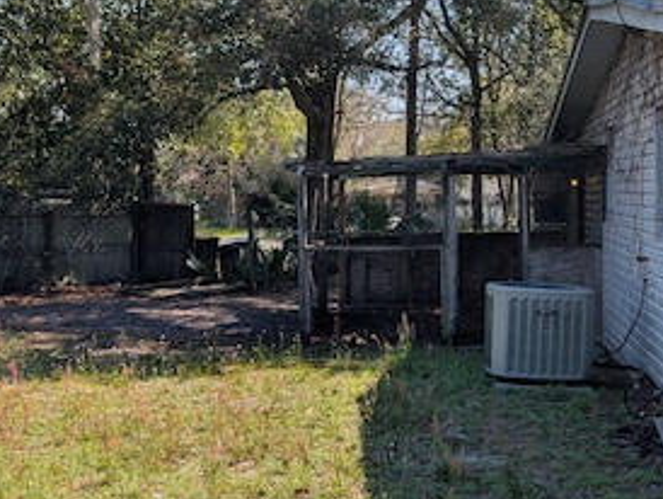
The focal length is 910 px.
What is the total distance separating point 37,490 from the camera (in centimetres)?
526

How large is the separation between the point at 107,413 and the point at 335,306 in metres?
4.52

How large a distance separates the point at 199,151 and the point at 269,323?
14802 millimetres

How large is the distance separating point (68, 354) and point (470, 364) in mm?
4210

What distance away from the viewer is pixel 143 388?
314 inches

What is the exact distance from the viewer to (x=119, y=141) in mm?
14150

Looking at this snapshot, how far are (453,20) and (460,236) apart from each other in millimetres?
7769

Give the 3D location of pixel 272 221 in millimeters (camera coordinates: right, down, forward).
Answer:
(-1192, -566, 18245)

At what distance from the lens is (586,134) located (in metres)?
11.6

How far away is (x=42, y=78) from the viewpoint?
15841mm

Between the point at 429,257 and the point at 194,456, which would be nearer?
the point at 194,456

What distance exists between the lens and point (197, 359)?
9.36 m

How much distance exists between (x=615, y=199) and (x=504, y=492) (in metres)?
5.11

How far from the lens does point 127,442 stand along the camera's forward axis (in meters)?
6.19

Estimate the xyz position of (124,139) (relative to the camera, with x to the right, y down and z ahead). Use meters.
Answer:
(-3.24, -1.73, 14.16)

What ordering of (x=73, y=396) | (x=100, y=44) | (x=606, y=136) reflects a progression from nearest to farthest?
(x=73, y=396), (x=606, y=136), (x=100, y=44)

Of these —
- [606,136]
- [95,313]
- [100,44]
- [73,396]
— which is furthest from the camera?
[100,44]

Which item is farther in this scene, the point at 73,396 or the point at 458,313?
the point at 458,313

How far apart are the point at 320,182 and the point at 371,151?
99.0 ft

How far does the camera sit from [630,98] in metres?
8.52

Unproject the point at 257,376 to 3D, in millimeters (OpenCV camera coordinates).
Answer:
(-685, 1175, 8482)

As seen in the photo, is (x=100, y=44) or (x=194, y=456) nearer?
(x=194, y=456)

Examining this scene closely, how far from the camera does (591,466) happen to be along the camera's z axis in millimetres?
5671
